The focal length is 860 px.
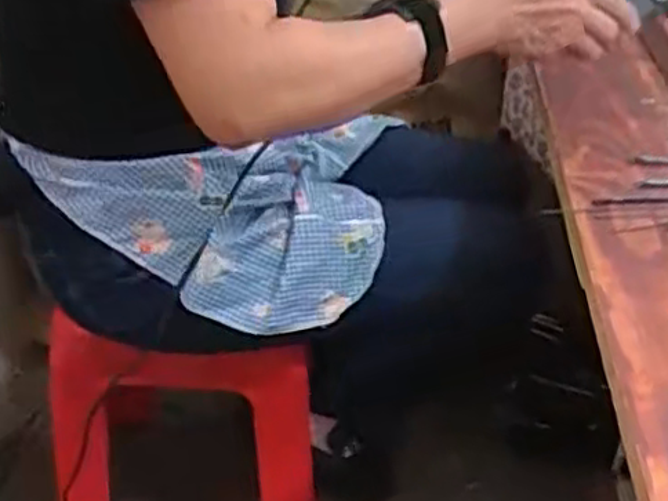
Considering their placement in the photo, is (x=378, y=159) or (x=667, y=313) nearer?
(x=667, y=313)

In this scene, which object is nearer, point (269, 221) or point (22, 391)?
point (269, 221)

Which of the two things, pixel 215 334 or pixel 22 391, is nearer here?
pixel 215 334

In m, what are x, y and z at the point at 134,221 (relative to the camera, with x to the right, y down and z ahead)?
(-0.186, -0.025, 0.823)

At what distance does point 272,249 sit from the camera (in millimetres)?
840

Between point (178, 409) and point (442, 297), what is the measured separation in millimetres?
674

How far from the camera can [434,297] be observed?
924 millimetres

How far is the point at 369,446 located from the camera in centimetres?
115.8

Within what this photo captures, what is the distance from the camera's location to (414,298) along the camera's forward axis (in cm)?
89.6

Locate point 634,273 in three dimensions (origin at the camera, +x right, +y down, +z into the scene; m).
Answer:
(0.200, 0.016, 0.568)

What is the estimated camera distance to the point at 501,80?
1.280 metres

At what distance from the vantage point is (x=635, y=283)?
560 mm

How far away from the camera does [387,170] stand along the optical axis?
1.042 metres

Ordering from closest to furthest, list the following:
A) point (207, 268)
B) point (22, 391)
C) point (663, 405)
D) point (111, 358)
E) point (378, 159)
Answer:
point (663, 405) < point (207, 268) < point (111, 358) < point (378, 159) < point (22, 391)

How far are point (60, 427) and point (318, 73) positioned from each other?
62.2 centimetres

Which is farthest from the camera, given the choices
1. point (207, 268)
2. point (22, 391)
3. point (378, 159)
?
point (22, 391)

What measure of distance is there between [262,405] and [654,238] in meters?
0.511

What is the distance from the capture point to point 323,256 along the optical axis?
0.851m

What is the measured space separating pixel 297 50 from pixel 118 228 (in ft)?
0.889

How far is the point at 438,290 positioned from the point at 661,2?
343mm

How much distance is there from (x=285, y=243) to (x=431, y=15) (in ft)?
0.856

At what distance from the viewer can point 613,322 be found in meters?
0.528

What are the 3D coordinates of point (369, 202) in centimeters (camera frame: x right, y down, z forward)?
(3.7, -4.8, 89.8)
